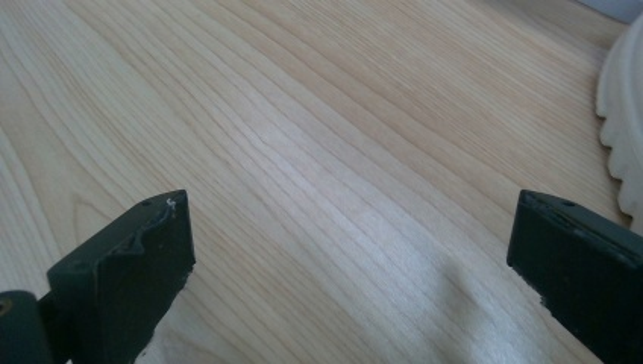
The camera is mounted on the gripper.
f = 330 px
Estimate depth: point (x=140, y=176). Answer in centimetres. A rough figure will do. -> About 15 cm.
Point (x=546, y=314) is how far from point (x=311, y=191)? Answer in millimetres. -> Best guess: 98 mm.
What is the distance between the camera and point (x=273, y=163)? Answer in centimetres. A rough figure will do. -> Approximately 15 cm.
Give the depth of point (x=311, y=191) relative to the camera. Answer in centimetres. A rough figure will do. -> The camera is 14 cm from point (x=311, y=191).
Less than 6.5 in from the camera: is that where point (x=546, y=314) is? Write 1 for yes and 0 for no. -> 1
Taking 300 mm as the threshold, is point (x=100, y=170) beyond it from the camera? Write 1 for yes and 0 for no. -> 0
